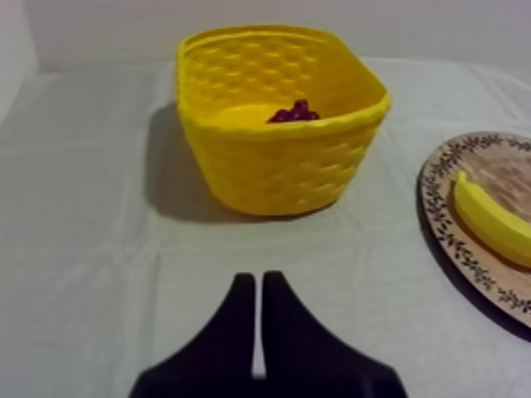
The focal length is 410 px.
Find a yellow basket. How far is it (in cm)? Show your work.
Location: (279, 166)
Edges: (181, 120), (381, 120)
Span in the image = 381 − 181 = 200 px
Real span ≈ 16.8 cm
Depth = focal length × real span ÷ span in the image = 410 × 16.8 ÷ 200 = 34.4 cm
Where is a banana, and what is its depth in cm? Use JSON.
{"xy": [520, 242], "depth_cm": 32.3}
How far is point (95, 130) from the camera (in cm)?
51.2
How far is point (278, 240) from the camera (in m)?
0.37
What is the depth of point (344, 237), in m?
0.38
